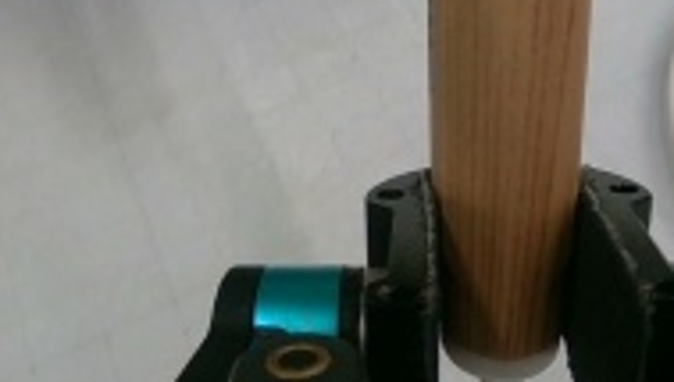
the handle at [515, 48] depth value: 7.9 centimeters
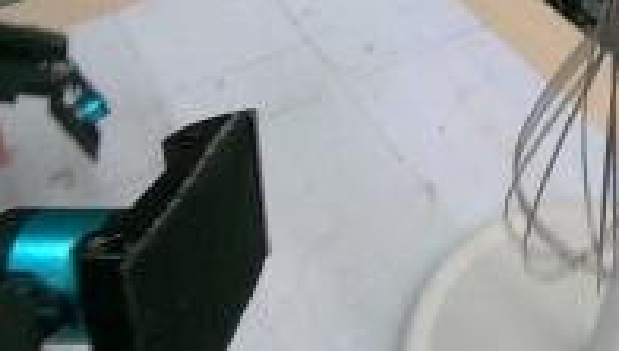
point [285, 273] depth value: 42.6 centimeters
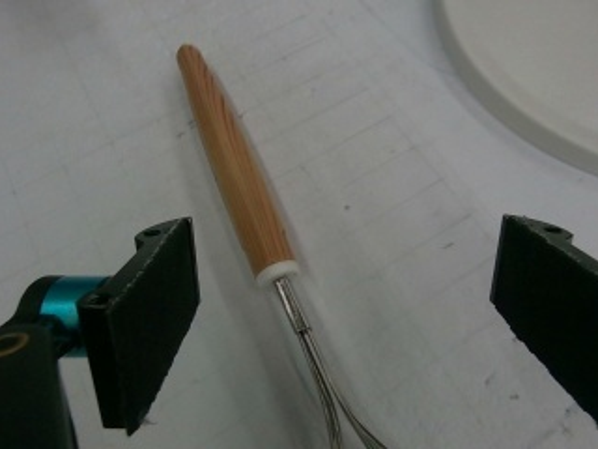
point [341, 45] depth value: 20.9 centimeters
